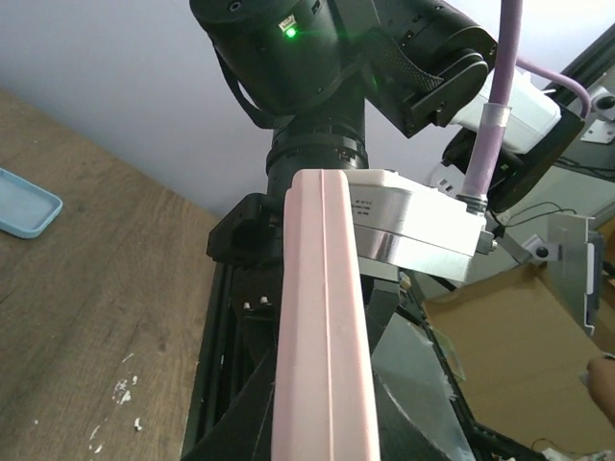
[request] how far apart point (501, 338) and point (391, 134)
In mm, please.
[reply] Approximately 2985mm.
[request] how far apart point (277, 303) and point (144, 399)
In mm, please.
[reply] Approximately 259mm.
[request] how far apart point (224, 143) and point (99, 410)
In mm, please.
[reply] Approximately 469mm.
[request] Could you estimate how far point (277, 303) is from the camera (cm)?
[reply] About 18.0cm from the camera.
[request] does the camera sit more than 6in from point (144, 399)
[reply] Yes.
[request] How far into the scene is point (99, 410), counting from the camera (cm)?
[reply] About 32.2cm from the camera.
